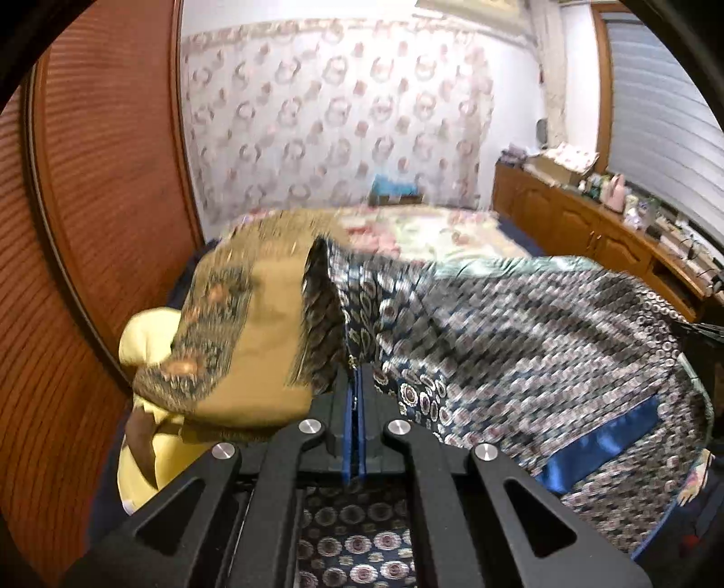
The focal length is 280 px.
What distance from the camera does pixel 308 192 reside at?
1806 mm

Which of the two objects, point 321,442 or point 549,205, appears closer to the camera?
point 321,442

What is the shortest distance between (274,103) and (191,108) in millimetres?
617

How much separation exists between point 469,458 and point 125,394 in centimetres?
77.2

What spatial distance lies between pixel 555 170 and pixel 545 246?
19.79 inches

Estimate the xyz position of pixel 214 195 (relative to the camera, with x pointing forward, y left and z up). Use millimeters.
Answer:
(1738, 1015, 789)

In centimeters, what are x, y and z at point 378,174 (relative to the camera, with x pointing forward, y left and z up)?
(178.0, -16.9, 89.4)

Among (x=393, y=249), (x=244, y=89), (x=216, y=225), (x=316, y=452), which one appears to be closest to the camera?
(x=316, y=452)

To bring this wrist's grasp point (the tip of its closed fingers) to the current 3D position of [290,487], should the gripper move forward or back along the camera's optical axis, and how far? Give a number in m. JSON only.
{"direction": "back", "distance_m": 0.079}

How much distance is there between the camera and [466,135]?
5.267ft

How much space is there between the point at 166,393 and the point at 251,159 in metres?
1.888

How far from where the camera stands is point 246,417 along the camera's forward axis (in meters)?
0.156

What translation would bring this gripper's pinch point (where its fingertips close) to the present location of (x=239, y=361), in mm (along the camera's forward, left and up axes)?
(62, 86, -8)

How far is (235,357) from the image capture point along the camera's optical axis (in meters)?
0.197

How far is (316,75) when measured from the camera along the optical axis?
1.320 metres

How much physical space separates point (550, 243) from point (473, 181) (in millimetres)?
755

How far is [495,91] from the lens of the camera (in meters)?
1.402

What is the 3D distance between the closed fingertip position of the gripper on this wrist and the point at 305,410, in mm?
50

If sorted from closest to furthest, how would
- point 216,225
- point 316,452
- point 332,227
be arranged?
point 316,452
point 332,227
point 216,225

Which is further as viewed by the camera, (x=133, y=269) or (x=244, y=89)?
(x=244, y=89)

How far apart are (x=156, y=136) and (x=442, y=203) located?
6.026 ft

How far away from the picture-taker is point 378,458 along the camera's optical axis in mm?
66

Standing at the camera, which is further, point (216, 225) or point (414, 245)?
point (216, 225)

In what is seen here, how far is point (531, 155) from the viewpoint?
1.424m

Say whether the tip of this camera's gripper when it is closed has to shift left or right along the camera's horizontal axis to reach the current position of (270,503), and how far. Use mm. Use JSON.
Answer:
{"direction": "left", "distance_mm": 17}

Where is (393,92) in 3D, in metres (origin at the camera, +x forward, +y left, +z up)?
(1.432, -0.255, 1.384)

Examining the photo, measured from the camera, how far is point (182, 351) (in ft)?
0.662
